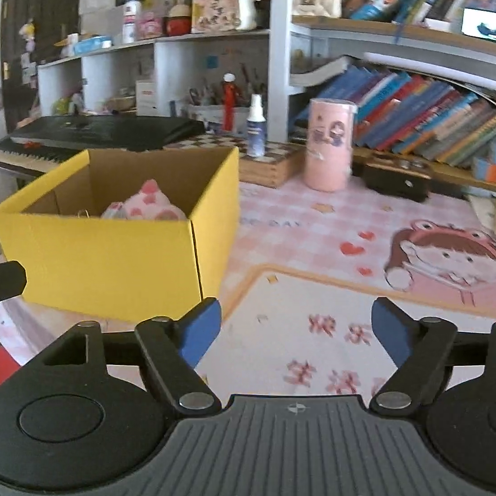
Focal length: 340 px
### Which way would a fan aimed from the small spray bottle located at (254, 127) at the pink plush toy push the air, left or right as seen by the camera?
left

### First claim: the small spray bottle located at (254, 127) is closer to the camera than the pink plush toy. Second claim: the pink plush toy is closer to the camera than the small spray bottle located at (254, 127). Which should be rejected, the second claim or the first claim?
the first claim

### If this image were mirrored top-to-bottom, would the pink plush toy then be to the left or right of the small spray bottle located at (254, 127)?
left

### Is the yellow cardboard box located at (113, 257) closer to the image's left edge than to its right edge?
yes

